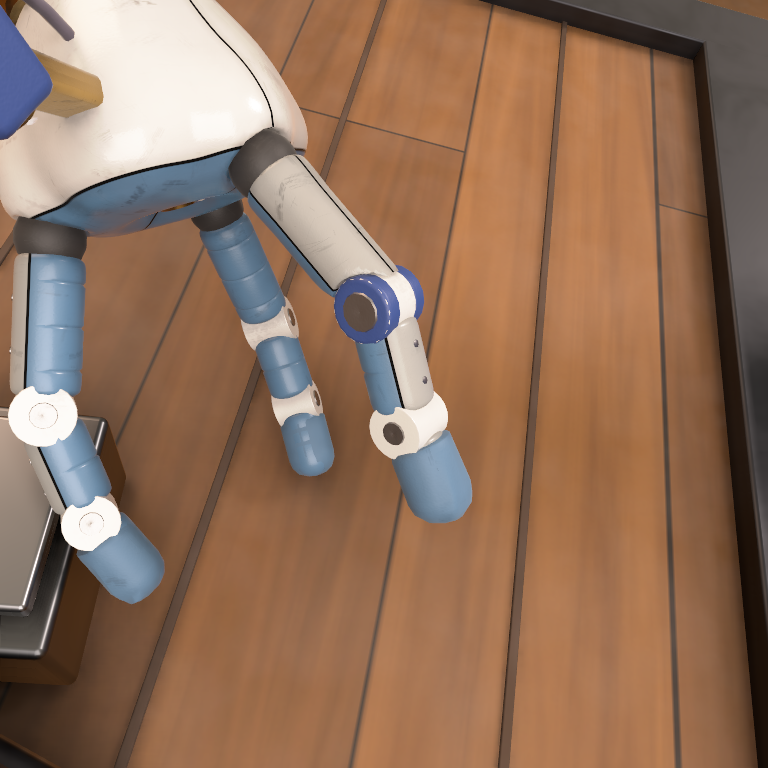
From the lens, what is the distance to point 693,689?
0.921 ft

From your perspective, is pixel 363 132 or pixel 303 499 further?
pixel 363 132

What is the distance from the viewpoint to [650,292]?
1.281 ft

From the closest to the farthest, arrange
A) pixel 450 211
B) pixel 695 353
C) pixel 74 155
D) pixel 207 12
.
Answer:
pixel 74 155, pixel 207 12, pixel 695 353, pixel 450 211

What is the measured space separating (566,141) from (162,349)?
0.28 m

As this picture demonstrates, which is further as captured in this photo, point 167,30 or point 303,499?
point 303,499

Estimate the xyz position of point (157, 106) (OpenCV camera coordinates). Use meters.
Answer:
(-0.055, -0.068, 0.174)

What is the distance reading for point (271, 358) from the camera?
276mm

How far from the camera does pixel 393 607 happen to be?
0.28 m

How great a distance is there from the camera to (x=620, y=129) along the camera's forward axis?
46.3 cm

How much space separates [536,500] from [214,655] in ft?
0.48

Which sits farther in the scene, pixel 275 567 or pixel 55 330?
pixel 275 567

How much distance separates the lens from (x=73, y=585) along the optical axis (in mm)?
225

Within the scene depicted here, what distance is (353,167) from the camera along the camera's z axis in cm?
40.2

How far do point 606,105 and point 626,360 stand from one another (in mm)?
207

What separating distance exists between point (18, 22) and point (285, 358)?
136 millimetres

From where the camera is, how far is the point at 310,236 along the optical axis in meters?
0.18

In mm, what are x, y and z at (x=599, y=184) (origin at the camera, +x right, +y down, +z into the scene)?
(130, -121, 431)

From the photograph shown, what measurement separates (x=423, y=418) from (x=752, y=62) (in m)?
0.47

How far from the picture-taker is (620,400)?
34.9 centimetres

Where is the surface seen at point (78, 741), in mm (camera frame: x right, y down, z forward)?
(-101, 119, 237)

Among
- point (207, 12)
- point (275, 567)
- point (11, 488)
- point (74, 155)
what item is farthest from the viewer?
point (275, 567)

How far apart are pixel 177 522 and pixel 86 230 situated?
12.6 cm
